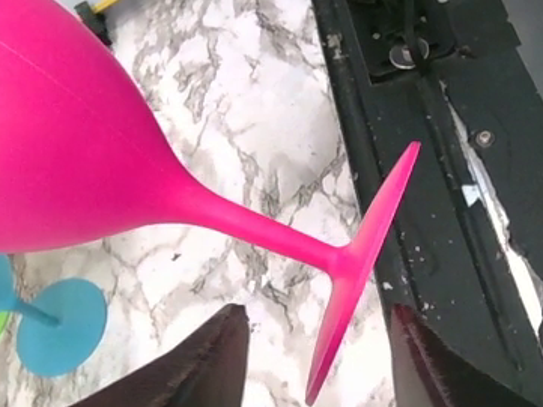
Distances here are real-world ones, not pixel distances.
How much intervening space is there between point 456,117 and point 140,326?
268mm

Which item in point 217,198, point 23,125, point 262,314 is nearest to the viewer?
point 23,125

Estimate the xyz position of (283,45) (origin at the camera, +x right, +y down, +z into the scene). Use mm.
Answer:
(11, -133, 512)

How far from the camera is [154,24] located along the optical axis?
0.587m

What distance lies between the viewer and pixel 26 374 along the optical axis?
439 millimetres

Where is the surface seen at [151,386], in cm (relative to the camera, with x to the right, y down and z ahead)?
(-1.9, 2.9, 9.3)

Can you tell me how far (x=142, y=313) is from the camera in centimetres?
42.9

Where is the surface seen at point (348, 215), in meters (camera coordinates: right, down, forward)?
(0.054, 0.009, 0.408)

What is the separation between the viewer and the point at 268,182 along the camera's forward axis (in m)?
0.447

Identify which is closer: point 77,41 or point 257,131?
point 77,41

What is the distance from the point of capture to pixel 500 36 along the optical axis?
43.4 cm

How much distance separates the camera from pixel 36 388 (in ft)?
1.410

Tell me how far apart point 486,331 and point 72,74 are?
27.6 centimetres

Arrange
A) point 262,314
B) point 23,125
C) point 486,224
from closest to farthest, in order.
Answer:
point 23,125, point 486,224, point 262,314

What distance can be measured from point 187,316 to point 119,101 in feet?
0.916

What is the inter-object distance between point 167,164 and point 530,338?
0.839 ft

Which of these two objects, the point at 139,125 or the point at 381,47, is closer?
the point at 139,125

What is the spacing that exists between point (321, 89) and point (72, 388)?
0.287 m

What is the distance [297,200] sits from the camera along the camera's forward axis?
1.411ft

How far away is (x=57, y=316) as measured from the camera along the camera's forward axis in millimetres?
451

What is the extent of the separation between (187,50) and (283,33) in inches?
3.61

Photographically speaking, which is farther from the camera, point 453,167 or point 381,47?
point 381,47

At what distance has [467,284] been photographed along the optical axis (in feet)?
1.160
